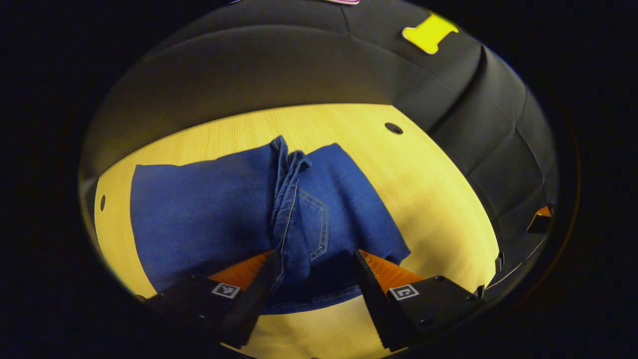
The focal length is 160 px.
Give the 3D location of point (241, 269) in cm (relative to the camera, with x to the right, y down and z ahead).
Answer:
(-5.4, 6.6, 8.3)

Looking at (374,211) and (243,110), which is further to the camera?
(243,110)

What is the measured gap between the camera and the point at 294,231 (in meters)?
0.153

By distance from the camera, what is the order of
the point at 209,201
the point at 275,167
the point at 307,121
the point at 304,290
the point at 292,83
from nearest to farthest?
the point at 304,290 → the point at 209,201 → the point at 275,167 → the point at 292,83 → the point at 307,121

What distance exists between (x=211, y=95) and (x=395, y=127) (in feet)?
1.392

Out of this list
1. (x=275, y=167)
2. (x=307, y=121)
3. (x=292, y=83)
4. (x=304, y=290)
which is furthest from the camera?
(x=307, y=121)

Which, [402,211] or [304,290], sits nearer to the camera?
[304,290]

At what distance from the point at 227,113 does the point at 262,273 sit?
334 millimetres

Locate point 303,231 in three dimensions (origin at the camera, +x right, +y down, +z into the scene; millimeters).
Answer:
(-19, 56, 157)

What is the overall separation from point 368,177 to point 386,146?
115 mm

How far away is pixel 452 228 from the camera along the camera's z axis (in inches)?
8.89

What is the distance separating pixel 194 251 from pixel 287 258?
98 millimetres

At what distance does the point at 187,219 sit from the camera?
0.128 meters

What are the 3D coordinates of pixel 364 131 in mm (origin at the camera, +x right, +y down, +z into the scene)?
(91, -126, 325)

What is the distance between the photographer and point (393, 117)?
40.1cm

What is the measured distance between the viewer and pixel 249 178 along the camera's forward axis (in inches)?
7.06

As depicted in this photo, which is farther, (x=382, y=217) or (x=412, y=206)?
(x=412, y=206)

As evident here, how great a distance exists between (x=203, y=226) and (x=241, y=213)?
5.0 cm

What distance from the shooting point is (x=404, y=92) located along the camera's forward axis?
15.06 inches

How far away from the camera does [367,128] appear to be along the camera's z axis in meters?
0.333

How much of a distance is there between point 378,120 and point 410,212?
27.0 cm

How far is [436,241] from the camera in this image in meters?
0.205

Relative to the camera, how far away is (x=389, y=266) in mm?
99
